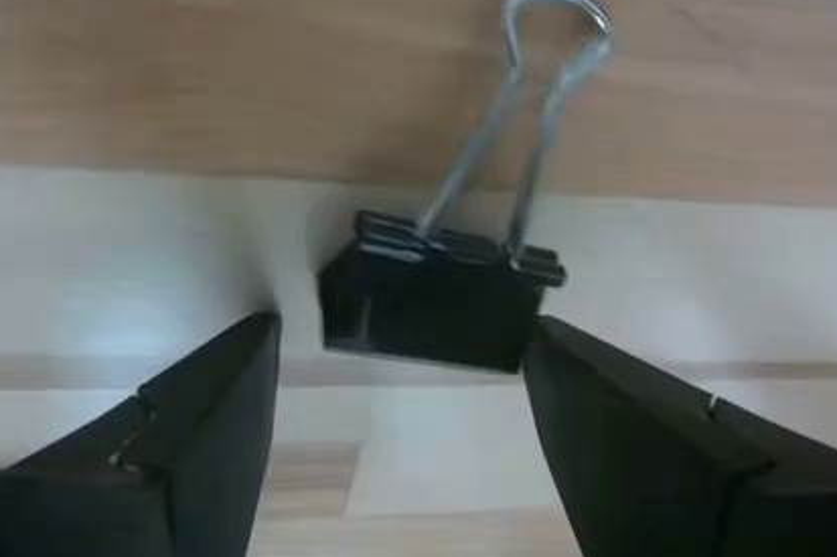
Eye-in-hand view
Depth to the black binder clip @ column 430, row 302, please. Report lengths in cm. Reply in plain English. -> Along the camera's viewing axis, the black binder clip @ column 430, row 302 is 10.3 centimetres out.
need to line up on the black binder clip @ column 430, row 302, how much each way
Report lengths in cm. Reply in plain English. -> In the plane at right angles to the fingers, the tool must move to align with the black binder clip @ column 430, row 302 by 0.3 centimetres to the right and 0.8 centimetres up.
